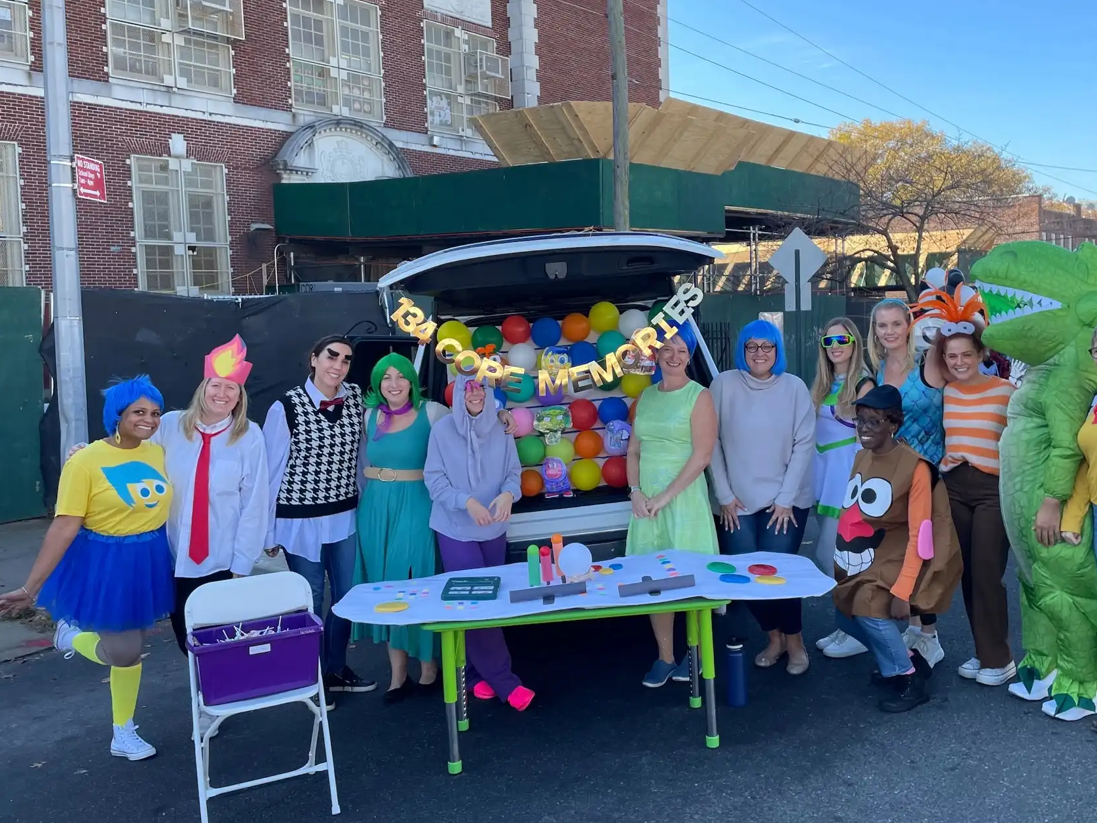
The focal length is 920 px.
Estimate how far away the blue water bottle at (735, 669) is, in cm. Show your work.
Edge pixels: (733, 640), (737, 707)
Physical size ≈ 31.8 cm
Size in the image = √((737 - 733)² + (707 - 640)²) = 67 px
Distance from the camera = focal length × physical size / size in the image = 920 × 31.8 / 67 = 436.7 cm
